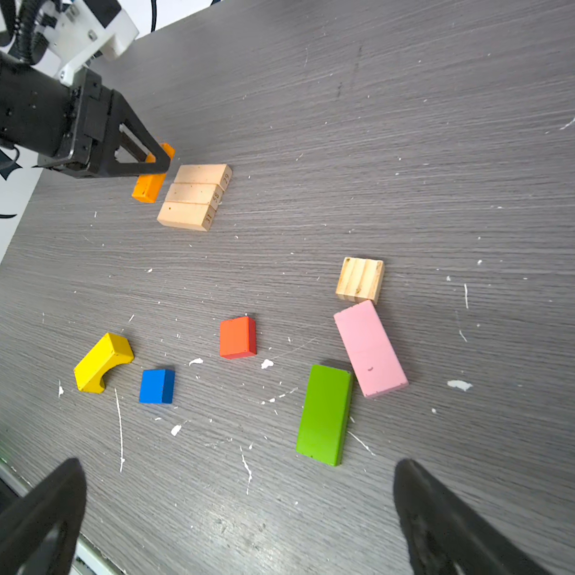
Query: For an observer way out past the green block @ column 324, row 413 and the yellow block @ column 102, row 362, facing the camera, which would be the background object, the green block @ column 324, row 413 or the yellow block @ column 102, row 362? Answer in JSON.
Result: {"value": "the green block"}
Query: Which would a tape measure from the camera show a smaller reading for, the yellow block @ column 102, row 362 or the green block @ column 324, row 413? Answer in JSON.
Result: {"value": "the green block"}
Query: Reading the scene left to right like a line of text, which comes first, the yellow block @ column 102, row 362 or the pink block @ column 370, row 356? Answer in JSON.
Result: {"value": "the yellow block"}
Query: If the photo were cut vertically halfway between the green block @ column 324, row 413 and the yellow block @ column 102, row 362, would the green block @ column 324, row 413 be on the right or left piece? Answer in JSON.
Result: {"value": "right"}
Query: Would a sideways shift to the camera's right take the gripper toward or away from the pink block @ column 370, row 356? Answer in JSON.
Result: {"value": "toward"}
